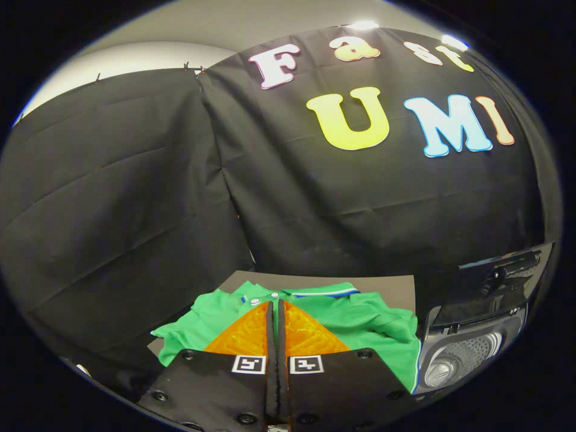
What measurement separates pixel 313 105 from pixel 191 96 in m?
0.606

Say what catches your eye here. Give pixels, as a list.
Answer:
- green polo shirt (371,326)
- washing machine (467,354)

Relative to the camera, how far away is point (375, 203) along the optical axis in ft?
2.570

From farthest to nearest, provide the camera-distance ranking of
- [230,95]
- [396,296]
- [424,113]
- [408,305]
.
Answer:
[230,95]
[424,113]
[396,296]
[408,305]

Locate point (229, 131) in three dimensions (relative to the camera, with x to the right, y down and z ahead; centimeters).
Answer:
(-26.8, -46.0, 81.4)

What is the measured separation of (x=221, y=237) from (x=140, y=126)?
651 millimetres

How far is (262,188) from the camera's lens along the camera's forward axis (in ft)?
2.881

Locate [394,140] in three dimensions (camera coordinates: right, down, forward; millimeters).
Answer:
(444, -363, 676)

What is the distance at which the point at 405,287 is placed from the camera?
253mm

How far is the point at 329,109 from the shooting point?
2.393ft

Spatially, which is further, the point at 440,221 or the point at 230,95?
the point at 230,95

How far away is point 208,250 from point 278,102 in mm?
814

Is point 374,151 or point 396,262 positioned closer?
point 374,151

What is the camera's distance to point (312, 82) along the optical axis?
2.296ft

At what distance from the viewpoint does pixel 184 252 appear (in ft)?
2.168

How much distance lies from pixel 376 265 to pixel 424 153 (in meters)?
0.628

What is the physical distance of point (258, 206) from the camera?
900mm

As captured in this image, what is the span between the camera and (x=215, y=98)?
0.781m
